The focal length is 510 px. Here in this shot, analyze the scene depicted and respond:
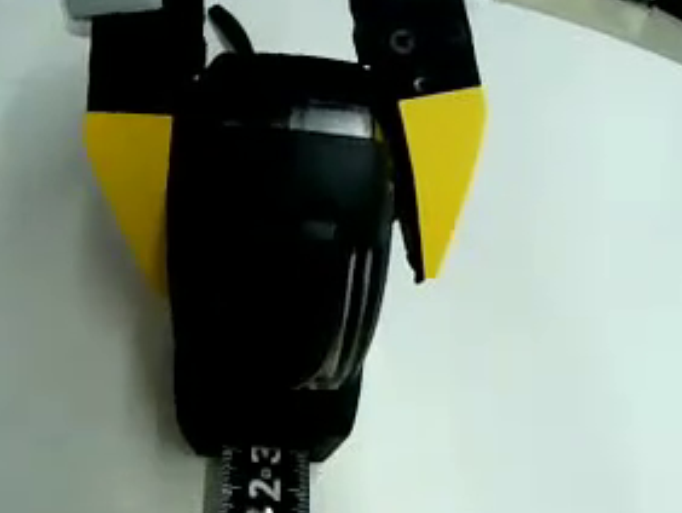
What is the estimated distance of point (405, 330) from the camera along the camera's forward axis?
0.561 feet

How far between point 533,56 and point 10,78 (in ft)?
1.129

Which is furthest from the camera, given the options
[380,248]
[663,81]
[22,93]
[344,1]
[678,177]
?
[663,81]

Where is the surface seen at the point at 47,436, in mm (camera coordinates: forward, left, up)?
(125, 85, -52)

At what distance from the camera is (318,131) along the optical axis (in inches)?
3.72

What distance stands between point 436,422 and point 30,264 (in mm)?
151

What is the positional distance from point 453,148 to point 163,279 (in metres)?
0.074

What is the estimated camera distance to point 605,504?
14.2 centimetres

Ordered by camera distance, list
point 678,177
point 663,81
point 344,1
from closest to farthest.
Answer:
point 678,177
point 344,1
point 663,81

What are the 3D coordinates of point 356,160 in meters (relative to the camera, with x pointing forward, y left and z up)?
(0.094, -0.003, 0.018)

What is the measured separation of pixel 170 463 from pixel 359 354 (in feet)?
0.222

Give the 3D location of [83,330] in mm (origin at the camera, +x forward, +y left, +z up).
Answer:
(149, 83, -23)

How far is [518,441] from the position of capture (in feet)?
0.497

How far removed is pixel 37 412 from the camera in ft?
0.422

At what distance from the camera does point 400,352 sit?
16.5 centimetres

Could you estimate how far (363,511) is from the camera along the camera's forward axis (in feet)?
0.428

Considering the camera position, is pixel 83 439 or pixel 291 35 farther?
pixel 291 35

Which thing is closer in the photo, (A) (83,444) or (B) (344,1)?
(A) (83,444)

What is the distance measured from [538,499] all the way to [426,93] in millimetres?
123

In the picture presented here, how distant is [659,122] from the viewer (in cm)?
32.7

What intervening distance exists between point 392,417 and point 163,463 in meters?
0.070

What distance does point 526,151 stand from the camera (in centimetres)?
25.4

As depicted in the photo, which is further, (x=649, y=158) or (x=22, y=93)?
(x=649, y=158)
